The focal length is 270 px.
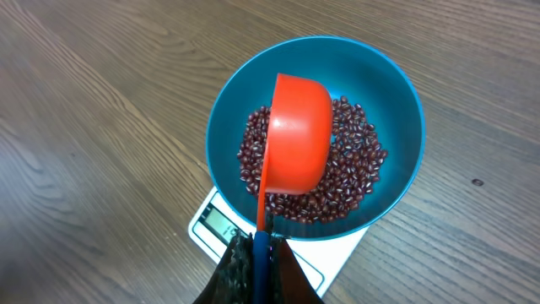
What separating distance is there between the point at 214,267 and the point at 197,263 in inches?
0.87

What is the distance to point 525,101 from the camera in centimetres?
27.2

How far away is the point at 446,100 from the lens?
29.2 cm

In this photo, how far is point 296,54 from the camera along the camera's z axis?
0.249m

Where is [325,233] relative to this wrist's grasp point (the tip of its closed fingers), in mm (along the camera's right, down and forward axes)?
(43, 26, 108)

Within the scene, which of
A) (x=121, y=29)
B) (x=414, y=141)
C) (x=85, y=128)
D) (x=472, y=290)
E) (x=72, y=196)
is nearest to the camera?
(x=414, y=141)

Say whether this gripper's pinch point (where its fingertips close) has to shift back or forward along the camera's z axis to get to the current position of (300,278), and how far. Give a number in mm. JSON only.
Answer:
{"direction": "back", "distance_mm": 32}

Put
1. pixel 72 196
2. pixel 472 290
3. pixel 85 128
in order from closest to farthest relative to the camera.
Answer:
pixel 472 290 < pixel 72 196 < pixel 85 128

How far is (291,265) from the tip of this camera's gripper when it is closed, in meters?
0.027

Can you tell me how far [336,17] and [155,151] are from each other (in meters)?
0.300

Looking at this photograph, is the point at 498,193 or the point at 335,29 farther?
the point at 335,29

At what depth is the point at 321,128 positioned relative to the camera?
0.415 ft

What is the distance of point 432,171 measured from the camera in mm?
274

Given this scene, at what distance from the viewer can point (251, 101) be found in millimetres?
273

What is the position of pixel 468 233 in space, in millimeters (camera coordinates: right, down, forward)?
(185, 76, 250)

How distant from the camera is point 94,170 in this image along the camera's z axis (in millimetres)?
386

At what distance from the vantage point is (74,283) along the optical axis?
33.9 centimetres

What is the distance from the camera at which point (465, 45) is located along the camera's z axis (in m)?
0.306

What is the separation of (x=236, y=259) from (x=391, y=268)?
0.240 meters

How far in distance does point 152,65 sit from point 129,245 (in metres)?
0.262

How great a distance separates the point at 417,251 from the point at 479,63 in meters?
0.213

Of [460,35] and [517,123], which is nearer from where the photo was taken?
[517,123]

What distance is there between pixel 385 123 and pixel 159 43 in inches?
14.34

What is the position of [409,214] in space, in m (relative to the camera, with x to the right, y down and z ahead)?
(0.139, 0.063, 0.267)

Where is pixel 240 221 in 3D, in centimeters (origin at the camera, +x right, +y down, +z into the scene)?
(-2.8, 7.4, 28.7)

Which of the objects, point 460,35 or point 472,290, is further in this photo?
point 460,35

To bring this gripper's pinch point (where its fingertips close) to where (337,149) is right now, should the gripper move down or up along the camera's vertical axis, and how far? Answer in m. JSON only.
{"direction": "up", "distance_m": 0.037}
